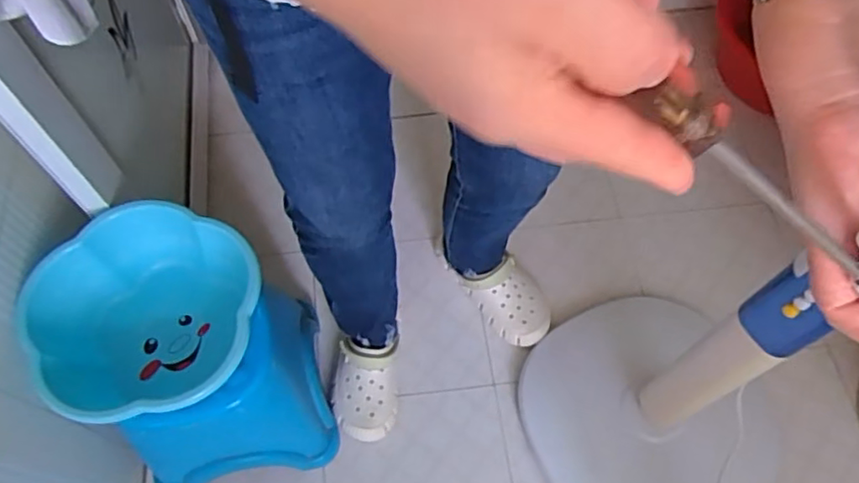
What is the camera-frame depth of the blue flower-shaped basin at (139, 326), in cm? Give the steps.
Opposite edges: (16, 302), (258, 302)
Physical size across the line of sight ≈ 29.0 cm
Apparent size = 258 - 16 = 242 px
Focal length ≈ 610 px
Distance from the camera = focal length * physical size / apparent size = 610 * 29.0 / 242 = 73.1 cm
